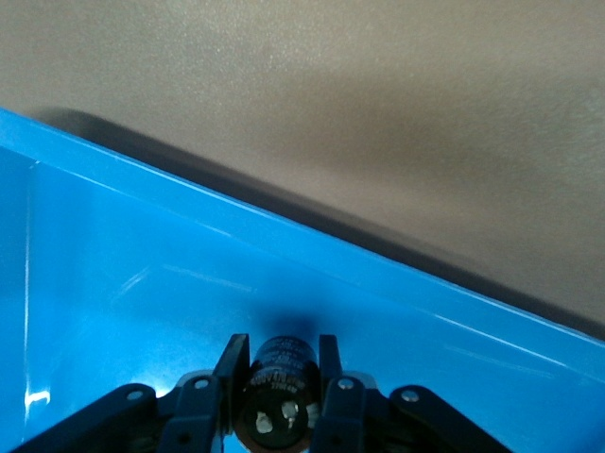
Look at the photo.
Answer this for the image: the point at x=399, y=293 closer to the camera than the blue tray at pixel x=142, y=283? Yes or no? yes
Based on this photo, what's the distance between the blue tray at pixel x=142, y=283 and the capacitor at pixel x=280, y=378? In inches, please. 3.4 inches
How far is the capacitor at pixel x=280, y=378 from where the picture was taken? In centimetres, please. 12.4 centimetres
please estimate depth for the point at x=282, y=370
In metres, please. 0.129 metres
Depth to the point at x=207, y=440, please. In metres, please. 0.085 metres
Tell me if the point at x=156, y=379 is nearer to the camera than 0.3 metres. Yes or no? yes
